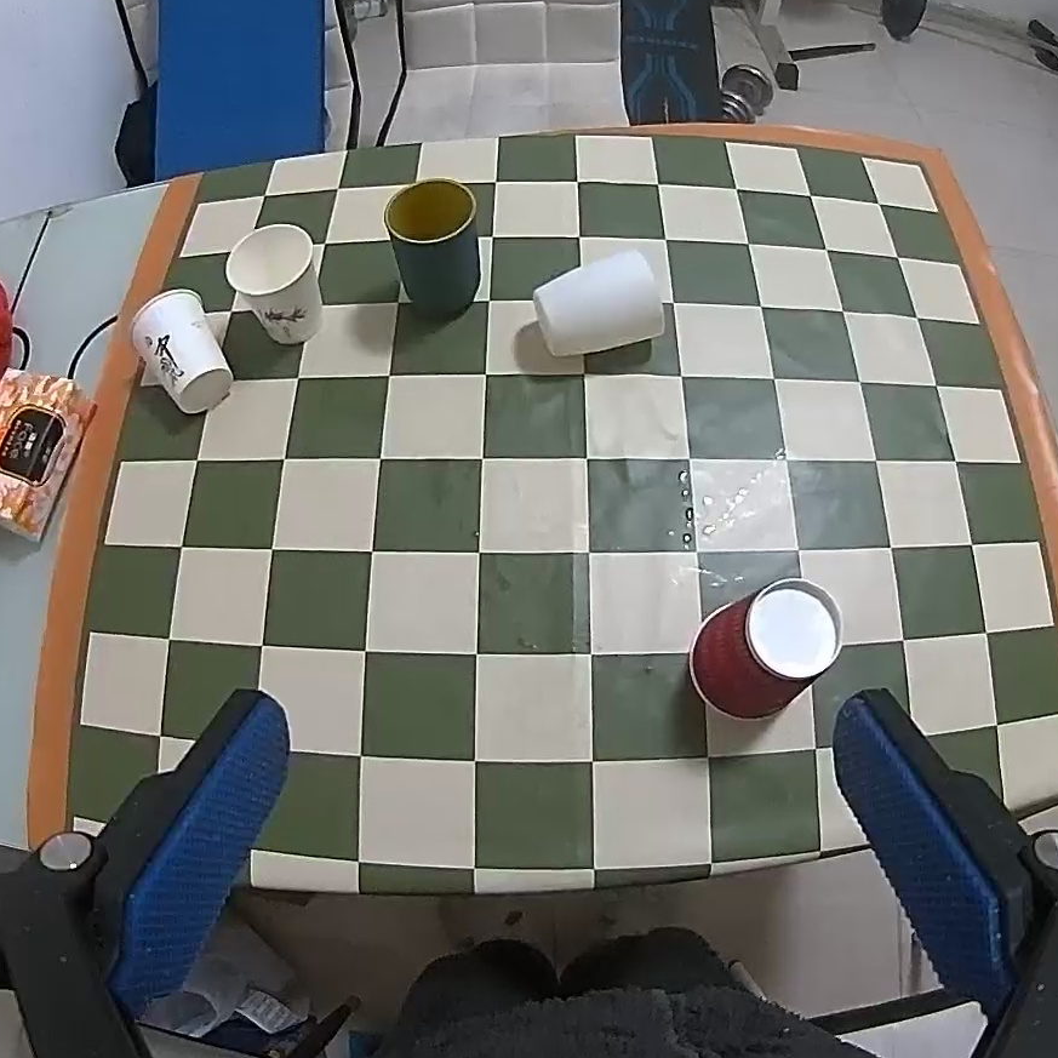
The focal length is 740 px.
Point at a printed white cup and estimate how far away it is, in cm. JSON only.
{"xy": [179, 352], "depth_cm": 54.2}
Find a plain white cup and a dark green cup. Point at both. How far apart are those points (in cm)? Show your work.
Plain white cup: pixel (598, 303), depth ≈ 55.9 cm
Dark green cup: pixel (434, 249), depth ≈ 53.8 cm
Difference in the image plane ≈ 13.0 cm
Depth difference = 55.9 − 53.8 = 2.1 cm
Distance = √(difference in the image plane² + depth difference²) = √(13.0² + 2.1²) = 13.2 cm
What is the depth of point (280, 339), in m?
0.611
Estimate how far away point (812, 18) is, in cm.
208.7
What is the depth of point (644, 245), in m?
0.663
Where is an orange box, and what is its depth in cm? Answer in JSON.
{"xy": [22, 452], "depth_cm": 51.0}
